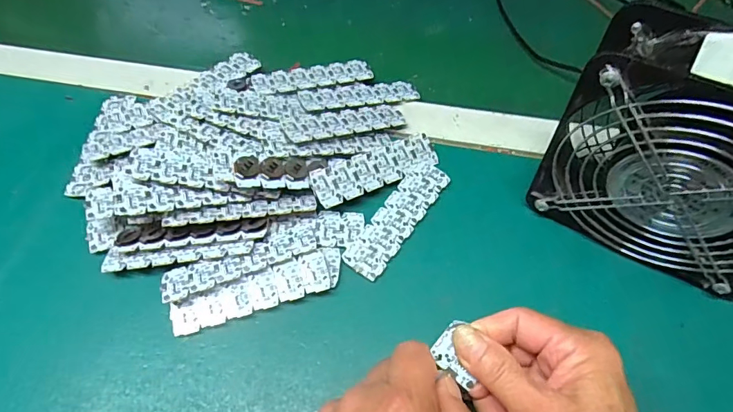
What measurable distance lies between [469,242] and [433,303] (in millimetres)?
54

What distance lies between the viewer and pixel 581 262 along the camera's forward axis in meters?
0.327

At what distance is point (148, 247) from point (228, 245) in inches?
2.24

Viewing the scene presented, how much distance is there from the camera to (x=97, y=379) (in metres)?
0.293

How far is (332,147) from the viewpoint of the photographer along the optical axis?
0.362m

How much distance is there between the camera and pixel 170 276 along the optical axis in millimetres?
321

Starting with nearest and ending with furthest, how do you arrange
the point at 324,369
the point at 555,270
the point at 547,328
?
1. the point at 547,328
2. the point at 324,369
3. the point at 555,270

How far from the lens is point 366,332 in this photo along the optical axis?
30.4cm

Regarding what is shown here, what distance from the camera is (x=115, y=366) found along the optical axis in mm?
297

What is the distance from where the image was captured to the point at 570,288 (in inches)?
12.50

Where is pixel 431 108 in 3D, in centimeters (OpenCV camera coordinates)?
(5.8, -8.6, 40.7)

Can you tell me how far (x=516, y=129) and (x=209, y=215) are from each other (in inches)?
10.11

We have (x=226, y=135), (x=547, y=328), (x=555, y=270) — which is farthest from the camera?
(x=226, y=135)

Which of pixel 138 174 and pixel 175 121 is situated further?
pixel 175 121

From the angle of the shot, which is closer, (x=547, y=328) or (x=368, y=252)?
(x=547, y=328)

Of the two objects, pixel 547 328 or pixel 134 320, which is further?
pixel 134 320

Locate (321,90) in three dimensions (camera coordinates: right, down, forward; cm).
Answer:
(-4.0, -10.1, 40.4)

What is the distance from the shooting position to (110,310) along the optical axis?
1.048 ft

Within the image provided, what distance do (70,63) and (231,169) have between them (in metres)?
0.259

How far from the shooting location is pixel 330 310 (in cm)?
31.1

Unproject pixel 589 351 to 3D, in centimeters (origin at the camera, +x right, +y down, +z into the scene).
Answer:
(10.4, 6.8, 21.7)

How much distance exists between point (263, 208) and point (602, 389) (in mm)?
236

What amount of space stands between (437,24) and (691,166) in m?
0.313
